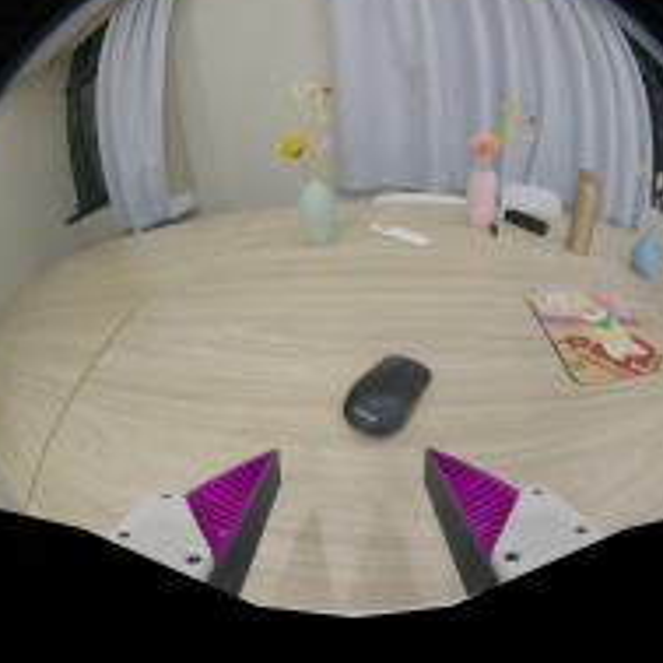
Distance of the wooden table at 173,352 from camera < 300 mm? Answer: Nope
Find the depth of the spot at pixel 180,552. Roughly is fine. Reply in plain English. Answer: I'd estimate 63 mm.
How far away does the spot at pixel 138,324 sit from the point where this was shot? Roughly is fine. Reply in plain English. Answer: Roughly 469 mm from the viewpoint.
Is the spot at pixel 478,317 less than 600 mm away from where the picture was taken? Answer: Yep
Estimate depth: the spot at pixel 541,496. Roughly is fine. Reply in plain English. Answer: 81 mm, roughly.
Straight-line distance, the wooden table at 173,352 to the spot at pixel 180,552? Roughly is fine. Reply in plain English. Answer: Estimated: 384 mm.
